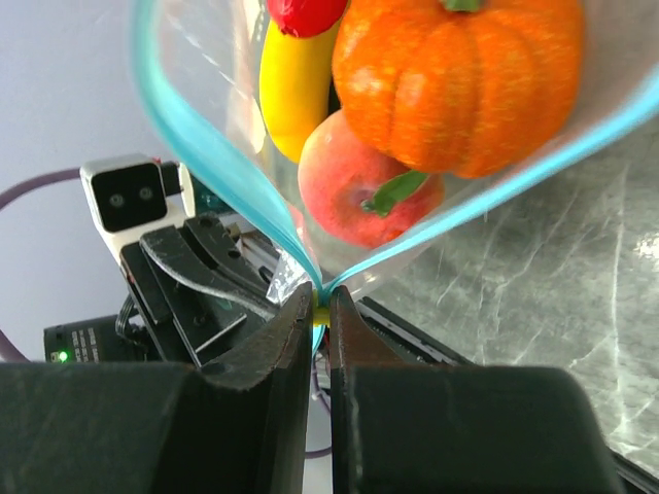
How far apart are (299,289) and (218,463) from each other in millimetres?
96

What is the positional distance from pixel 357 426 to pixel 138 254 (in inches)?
9.49

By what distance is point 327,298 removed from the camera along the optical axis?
5.24 inches

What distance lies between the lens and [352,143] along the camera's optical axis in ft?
0.557

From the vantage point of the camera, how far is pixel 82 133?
0.582m

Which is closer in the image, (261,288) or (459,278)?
(261,288)

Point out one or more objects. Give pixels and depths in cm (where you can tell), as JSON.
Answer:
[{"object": "teal zipper", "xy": [201, 159]}, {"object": "yellow banana", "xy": [290, 77]}, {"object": "orange tomato", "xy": [458, 72], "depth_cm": 12.6}, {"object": "red chili", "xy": [304, 11]}]

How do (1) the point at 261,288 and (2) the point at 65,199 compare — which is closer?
(1) the point at 261,288

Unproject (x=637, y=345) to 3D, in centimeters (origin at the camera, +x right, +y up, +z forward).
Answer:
(14.4, -4.8, 19.3)

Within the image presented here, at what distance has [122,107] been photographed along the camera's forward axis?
1.961 ft

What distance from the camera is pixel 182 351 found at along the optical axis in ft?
0.751

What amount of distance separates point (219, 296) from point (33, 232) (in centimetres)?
53.4

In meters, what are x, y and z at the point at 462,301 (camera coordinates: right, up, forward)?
(0.090, -0.040, 0.291)

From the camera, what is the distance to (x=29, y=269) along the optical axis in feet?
1.945

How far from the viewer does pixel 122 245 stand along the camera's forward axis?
25.1 centimetres

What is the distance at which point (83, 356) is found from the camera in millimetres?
268

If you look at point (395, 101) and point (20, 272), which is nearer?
point (395, 101)

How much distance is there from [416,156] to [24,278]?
0.670 metres
